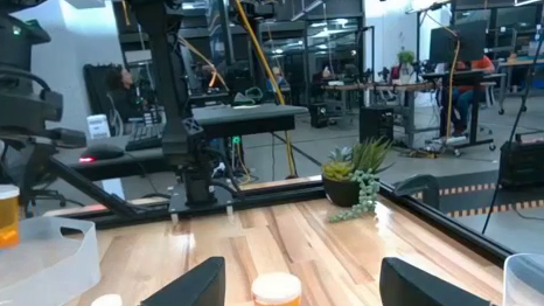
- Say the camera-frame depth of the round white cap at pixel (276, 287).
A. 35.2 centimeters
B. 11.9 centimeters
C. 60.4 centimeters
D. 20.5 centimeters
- A.
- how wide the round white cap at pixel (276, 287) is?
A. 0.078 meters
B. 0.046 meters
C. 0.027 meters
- B.
